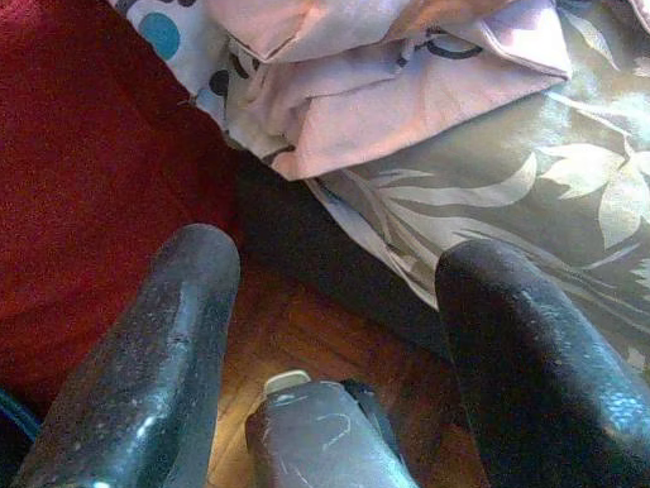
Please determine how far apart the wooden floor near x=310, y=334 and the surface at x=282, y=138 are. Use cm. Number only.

36.1

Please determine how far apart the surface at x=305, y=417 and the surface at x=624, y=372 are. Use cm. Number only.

21.5

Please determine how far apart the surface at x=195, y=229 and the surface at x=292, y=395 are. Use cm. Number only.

21.6

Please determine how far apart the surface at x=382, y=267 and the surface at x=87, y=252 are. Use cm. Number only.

27.2

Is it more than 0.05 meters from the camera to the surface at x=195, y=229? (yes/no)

Yes

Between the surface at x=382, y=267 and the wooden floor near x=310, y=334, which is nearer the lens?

surface at x=382, y=267

